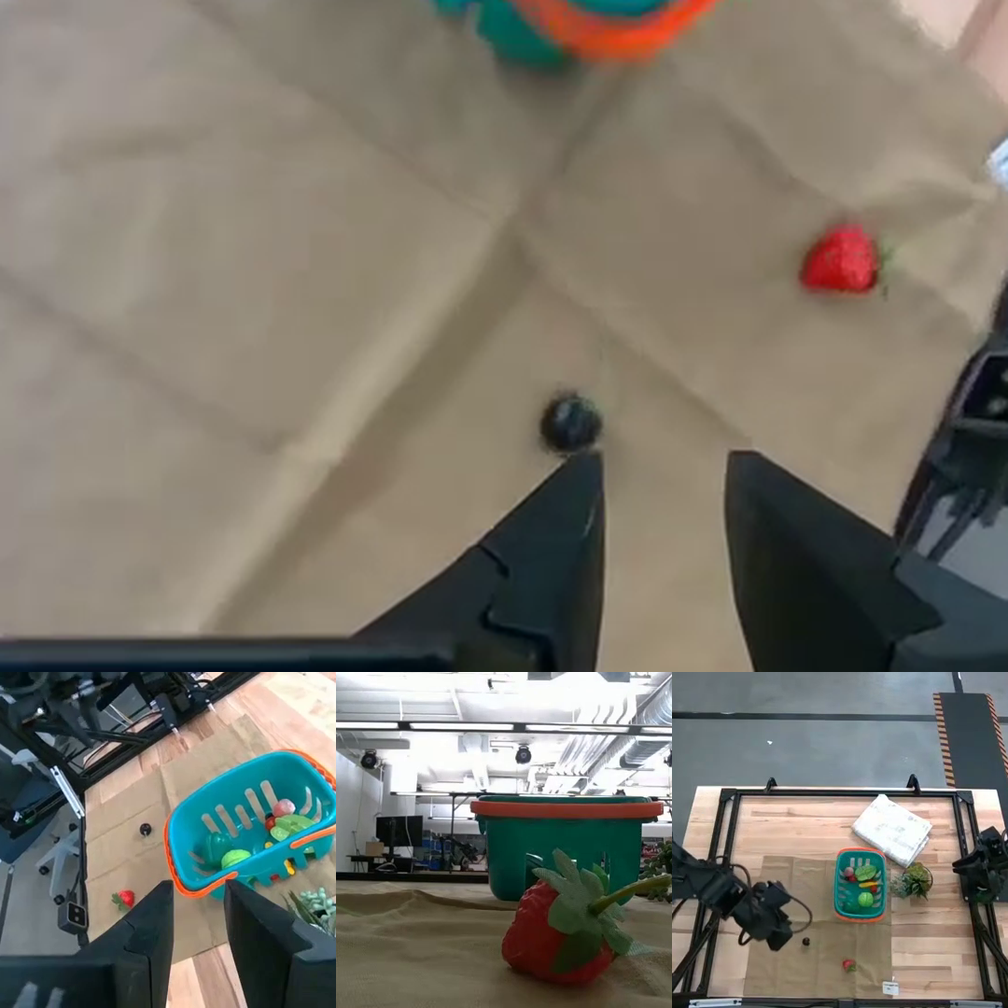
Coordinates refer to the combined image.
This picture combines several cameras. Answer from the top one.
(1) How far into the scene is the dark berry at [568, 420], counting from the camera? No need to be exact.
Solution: 0.30 metres
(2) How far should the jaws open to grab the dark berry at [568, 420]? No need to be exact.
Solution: 0.03 metres
